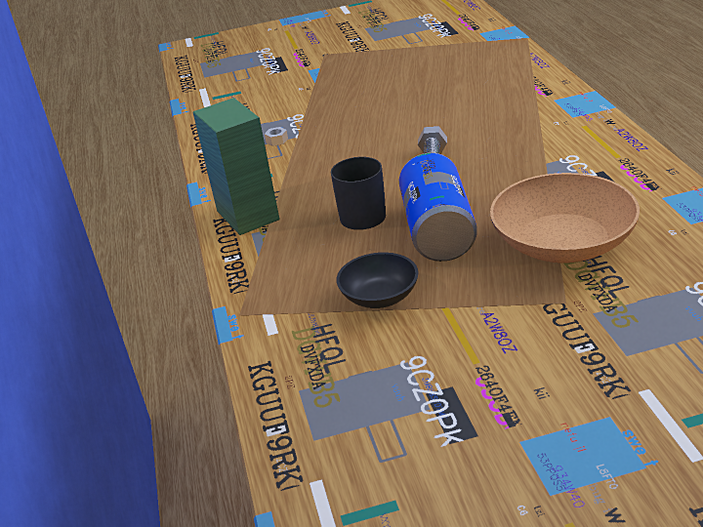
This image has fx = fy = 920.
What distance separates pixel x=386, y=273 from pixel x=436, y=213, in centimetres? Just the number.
8.0
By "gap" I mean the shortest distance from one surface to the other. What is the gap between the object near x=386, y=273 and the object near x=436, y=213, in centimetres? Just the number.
1.9
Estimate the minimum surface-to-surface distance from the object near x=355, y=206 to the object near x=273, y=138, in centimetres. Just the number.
20.3
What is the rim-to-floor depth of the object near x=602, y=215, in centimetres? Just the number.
3.3
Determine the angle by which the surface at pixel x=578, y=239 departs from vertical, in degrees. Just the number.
90
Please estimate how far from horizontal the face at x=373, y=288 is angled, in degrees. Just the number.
0
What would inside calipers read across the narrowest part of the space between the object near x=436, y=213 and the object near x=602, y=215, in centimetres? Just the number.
1.6
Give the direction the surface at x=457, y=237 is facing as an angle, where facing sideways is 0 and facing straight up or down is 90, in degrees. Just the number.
0
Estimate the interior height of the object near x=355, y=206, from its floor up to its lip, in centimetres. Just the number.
5.8
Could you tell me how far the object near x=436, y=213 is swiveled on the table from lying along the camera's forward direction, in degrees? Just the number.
1
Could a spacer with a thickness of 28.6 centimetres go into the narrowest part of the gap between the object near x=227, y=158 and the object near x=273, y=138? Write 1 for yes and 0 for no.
0
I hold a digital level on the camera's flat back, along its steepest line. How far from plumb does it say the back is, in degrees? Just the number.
34
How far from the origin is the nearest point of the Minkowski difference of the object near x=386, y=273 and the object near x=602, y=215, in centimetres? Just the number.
8.9
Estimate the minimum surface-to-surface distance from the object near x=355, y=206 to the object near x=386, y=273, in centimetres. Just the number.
8.4
